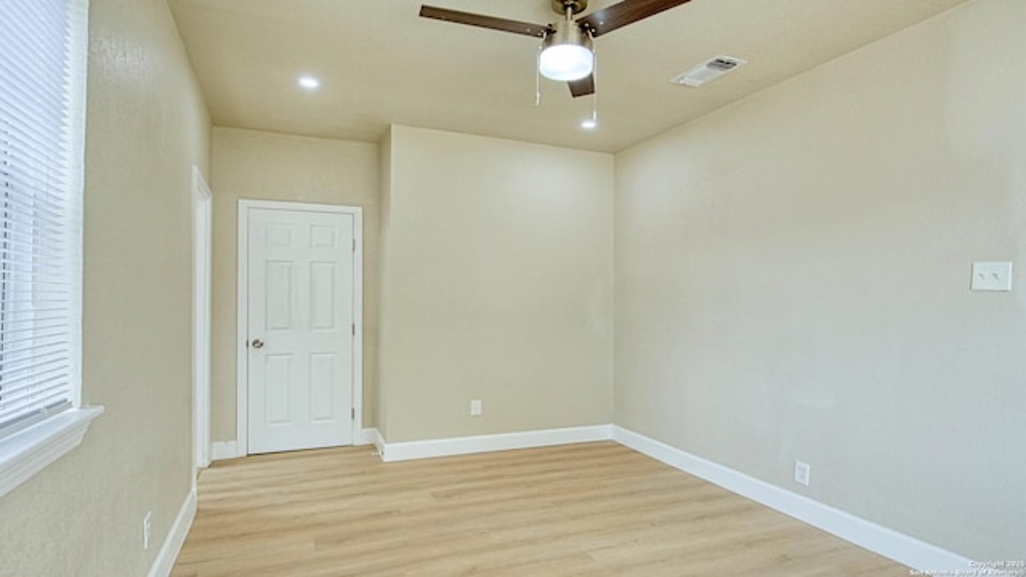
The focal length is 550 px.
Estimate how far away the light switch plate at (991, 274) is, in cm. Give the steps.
Edges: (971, 276), (1012, 276)
Real size ~ 17.8 cm
Size in pixels = 1012 - 971 = 41 px
Distance = focal length * real size / size in pixels = 550 * 17.8 / 41 = 238.8 cm
